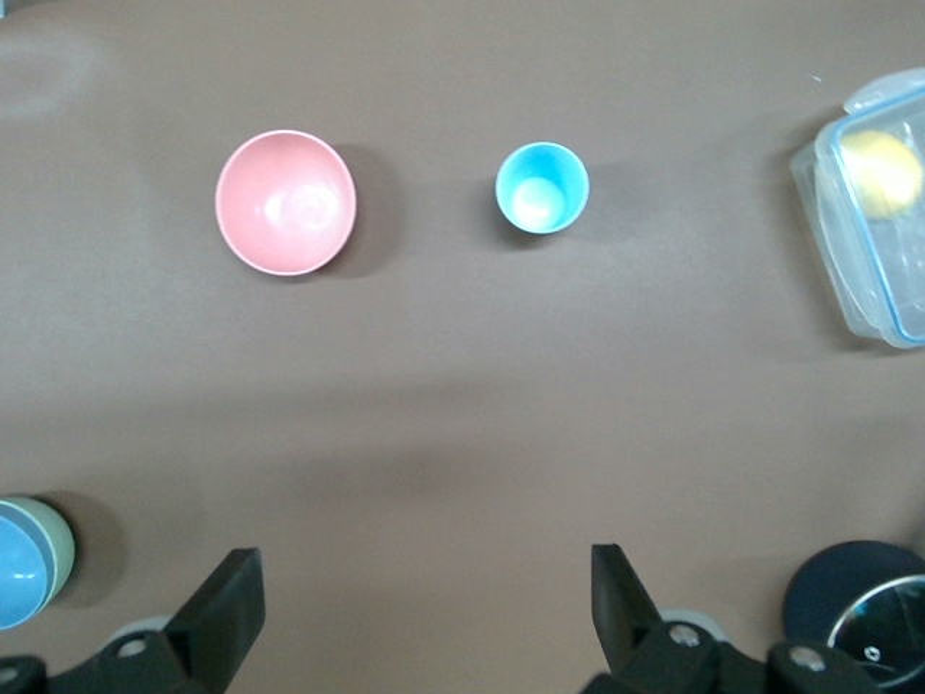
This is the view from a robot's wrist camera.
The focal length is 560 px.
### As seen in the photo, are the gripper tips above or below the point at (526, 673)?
In the photo, the gripper tips are above the point at (526, 673).

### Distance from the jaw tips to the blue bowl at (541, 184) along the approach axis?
The approach depth from the fingertips to the blue bowl at (541, 184) is about 40.2 cm.

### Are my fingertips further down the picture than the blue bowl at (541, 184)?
Yes.

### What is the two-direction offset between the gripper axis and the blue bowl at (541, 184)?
The in-plane displacement from the gripper axis to the blue bowl at (541, 184) amounts to 8.8 cm to the right and 17.5 cm up.

